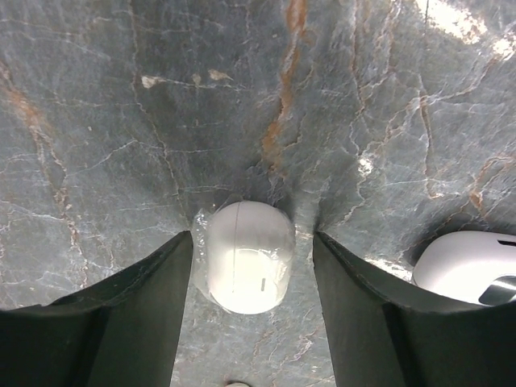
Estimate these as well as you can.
Input: If I'm looking through this camera, how far away is the white charging case at (247, 266)? I need it in inches. Roughly is fine. Number only.
Output: 5
